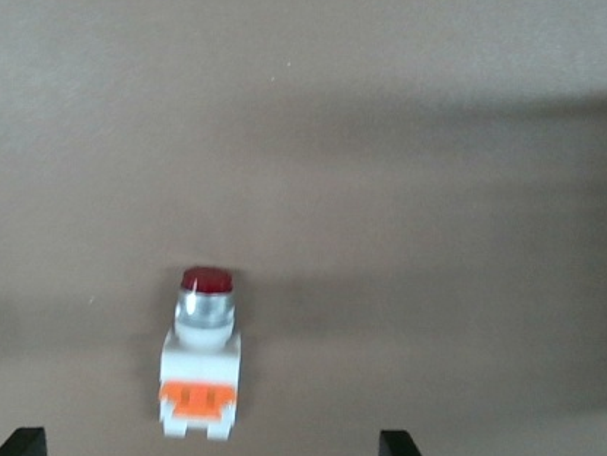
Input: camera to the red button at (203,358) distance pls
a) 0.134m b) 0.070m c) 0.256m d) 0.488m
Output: c
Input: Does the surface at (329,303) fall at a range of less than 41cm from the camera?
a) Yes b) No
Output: a
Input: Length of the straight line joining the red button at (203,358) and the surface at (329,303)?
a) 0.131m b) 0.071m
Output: b
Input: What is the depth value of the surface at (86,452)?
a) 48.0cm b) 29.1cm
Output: b
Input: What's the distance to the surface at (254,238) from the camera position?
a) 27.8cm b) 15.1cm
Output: a
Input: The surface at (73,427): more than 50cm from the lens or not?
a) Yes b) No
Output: b
